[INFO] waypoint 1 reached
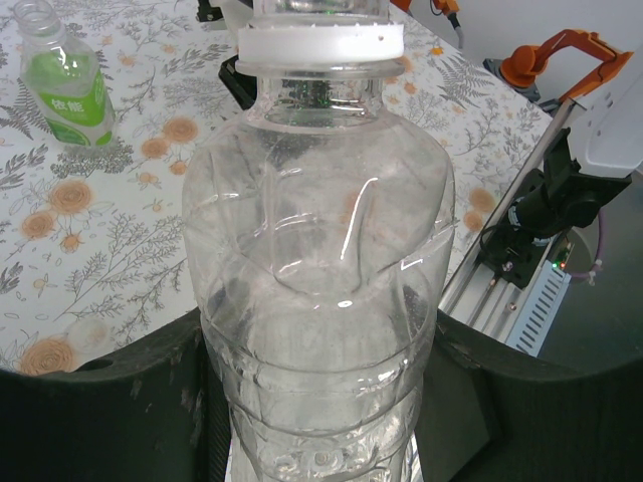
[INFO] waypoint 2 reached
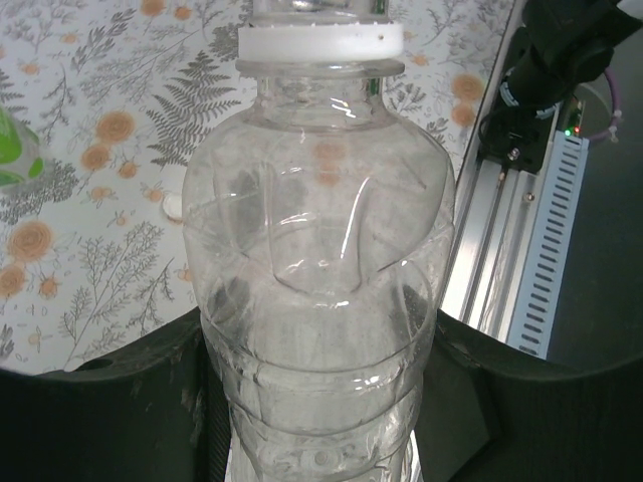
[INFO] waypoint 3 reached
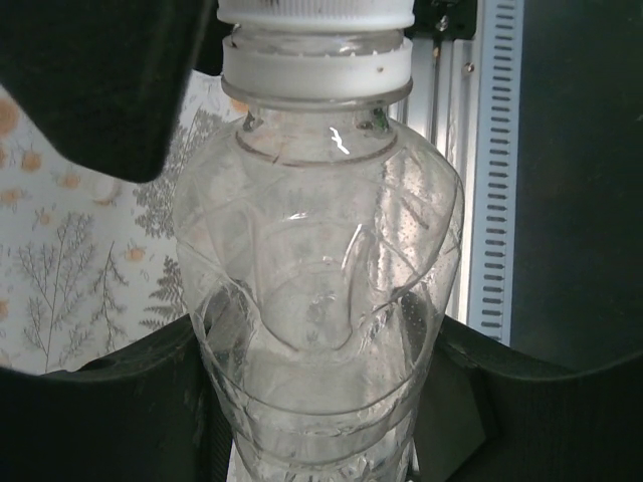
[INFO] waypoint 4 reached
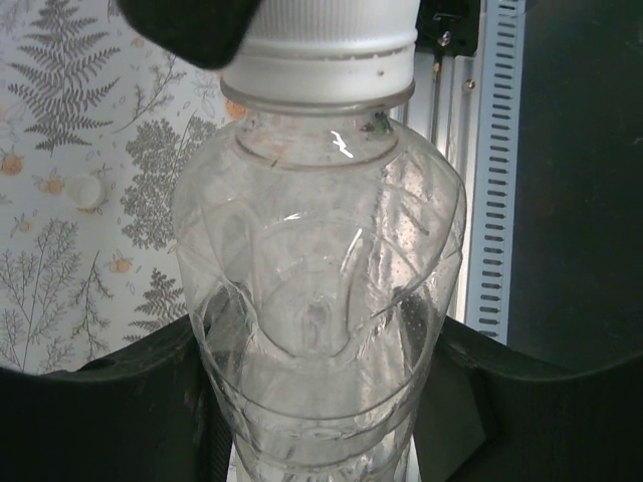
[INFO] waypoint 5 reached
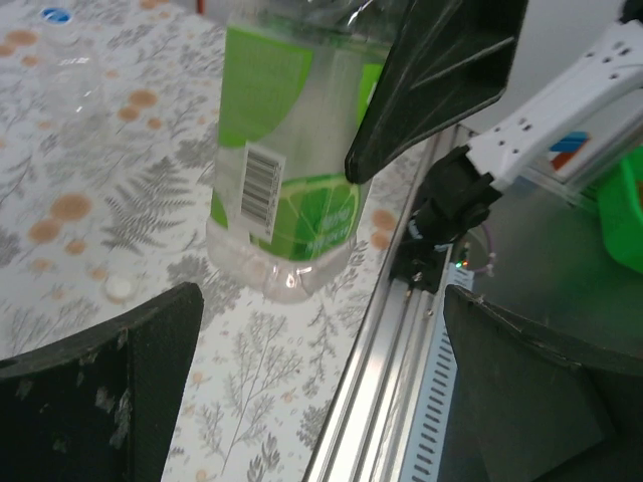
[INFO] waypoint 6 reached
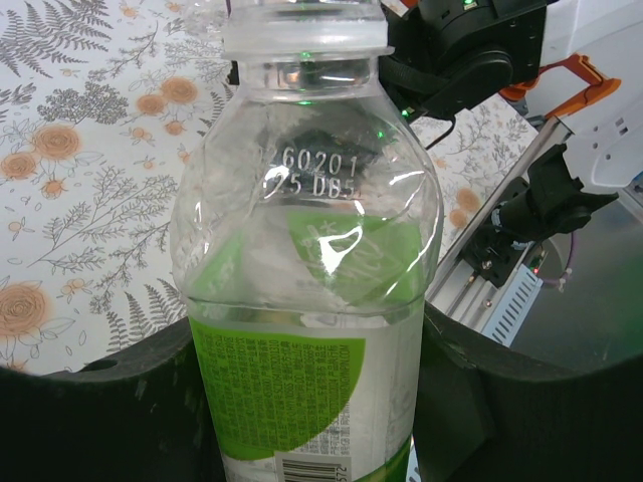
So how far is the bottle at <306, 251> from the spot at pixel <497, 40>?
approximately 22.6 cm

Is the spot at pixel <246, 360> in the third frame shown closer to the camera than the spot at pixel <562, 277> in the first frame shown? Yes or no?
yes

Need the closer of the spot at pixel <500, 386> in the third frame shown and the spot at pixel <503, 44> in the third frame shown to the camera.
the spot at pixel <500, 386> in the third frame shown

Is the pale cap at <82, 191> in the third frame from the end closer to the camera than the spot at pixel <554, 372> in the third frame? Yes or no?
no

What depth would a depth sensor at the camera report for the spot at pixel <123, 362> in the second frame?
approximately 7.4 cm

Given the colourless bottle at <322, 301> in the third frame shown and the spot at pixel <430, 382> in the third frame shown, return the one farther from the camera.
the spot at pixel <430, 382> in the third frame shown

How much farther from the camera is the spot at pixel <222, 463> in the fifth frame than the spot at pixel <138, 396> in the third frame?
30.3 cm

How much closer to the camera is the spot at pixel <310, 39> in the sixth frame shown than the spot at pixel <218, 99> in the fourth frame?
29.9 cm

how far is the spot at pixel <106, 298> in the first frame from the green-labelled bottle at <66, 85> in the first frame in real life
approximately 20.1 cm

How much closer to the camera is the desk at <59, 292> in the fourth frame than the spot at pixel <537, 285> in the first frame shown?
16.4 cm

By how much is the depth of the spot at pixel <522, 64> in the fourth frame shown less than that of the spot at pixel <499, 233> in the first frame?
12.0 cm

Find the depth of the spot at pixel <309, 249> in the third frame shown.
approximately 7.1 cm

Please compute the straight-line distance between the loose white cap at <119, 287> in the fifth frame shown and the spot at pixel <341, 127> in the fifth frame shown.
approximately 38.3 cm

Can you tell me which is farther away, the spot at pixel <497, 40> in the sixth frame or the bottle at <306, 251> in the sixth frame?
the spot at pixel <497, 40> in the sixth frame

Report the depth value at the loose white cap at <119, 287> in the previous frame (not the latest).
approximately 42.6 cm

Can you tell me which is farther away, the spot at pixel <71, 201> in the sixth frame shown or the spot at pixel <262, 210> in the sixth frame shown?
the spot at pixel <71, 201> in the sixth frame shown

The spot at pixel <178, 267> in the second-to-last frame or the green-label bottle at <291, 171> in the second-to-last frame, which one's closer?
the green-label bottle at <291, 171> in the second-to-last frame

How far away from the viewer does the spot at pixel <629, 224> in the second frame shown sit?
approximately 42.6 cm

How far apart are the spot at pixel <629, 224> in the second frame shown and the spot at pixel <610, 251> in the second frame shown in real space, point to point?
approximately 4.3 cm

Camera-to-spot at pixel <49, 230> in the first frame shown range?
approximately 39.8 cm

